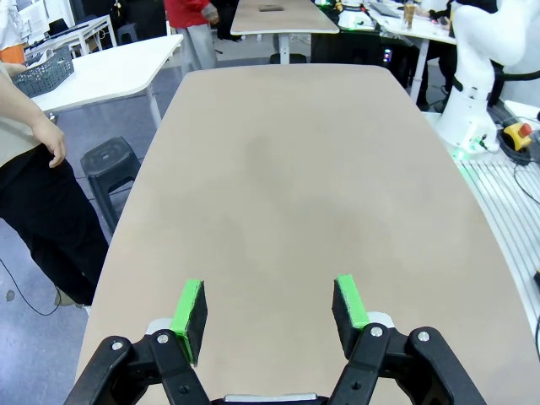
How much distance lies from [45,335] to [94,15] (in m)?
3.712

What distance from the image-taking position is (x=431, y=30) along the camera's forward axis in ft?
4.994

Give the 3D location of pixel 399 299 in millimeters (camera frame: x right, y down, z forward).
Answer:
(161, 113, 344)

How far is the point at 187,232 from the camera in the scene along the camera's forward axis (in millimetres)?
430

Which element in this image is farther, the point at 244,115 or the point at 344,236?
the point at 244,115

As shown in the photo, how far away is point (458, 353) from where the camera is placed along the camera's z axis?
287 mm

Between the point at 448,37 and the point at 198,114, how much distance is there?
1.732 metres

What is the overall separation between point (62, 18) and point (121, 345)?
14.447 ft

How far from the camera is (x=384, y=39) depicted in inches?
66.44

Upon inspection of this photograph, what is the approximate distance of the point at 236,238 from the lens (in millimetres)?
420

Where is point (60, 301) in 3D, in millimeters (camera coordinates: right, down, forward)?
(-1076, 482, 1271)

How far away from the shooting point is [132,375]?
8.9 centimetres

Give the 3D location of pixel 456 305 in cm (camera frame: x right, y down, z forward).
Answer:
(24.2, 12.5, 32.9)

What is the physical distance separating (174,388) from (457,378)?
85mm

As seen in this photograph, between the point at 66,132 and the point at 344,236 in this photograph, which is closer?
the point at 344,236

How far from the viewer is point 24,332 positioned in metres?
1.137

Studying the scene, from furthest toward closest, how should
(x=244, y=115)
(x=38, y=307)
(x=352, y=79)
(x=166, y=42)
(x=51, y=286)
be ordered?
1. (x=51, y=286)
2. (x=38, y=307)
3. (x=166, y=42)
4. (x=352, y=79)
5. (x=244, y=115)

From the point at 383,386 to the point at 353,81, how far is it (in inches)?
27.82

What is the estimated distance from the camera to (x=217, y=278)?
37.9 centimetres

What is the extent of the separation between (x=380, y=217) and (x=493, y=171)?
55.3 centimetres

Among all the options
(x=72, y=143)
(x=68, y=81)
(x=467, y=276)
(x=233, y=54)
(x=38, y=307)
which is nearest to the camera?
(x=467, y=276)

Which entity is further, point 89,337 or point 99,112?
point 99,112

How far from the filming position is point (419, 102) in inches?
86.40
